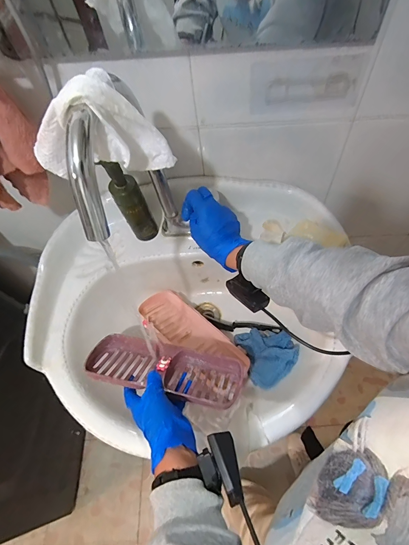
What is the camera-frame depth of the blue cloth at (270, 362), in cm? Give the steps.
Edges: (236, 345), (297, 345)
Real size across the line of sight ≈ 11.9 cm
Apparent size = 297 − 236 = 61 px
Focal length ≈ 310 px
Distance from the camera = focal length × real size / apparent size = 310 × 11.9 / 61 = 60.5 cm
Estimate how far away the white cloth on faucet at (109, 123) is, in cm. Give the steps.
Edges: (33, 150), (172, 151)
Real size across the line of sight ≈ 14.1 cm
Apparent size = √((172 − 33)² + (151 − 150)²) = 139 px
Distance from the camera = focal length × real size / apparent size = 310 × 14.1 / 139 = 31.4 cm
